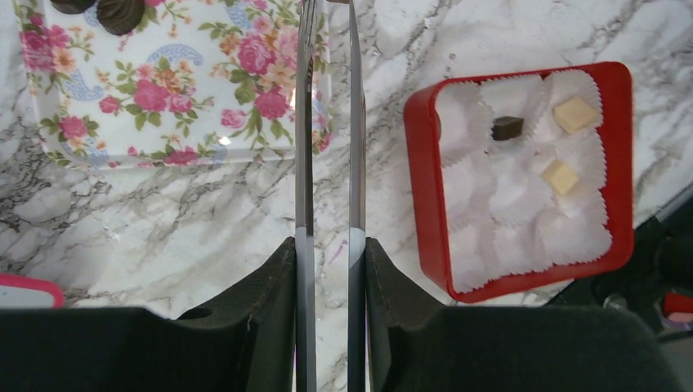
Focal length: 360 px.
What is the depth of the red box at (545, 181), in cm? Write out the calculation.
Physical size ~ 19.5 cm
Opposite edges: (414, 196), (632, 172)
Apparent size = sqrt((632 - 414)**2 + (196 - 172)**2) = 219 px
Distance from the camera = focal length * physical size / apparent size = 360 * 19.5 / 219 = 32.1 cm
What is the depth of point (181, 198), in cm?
29.1
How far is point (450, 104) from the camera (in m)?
0.313
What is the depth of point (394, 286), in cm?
9.2
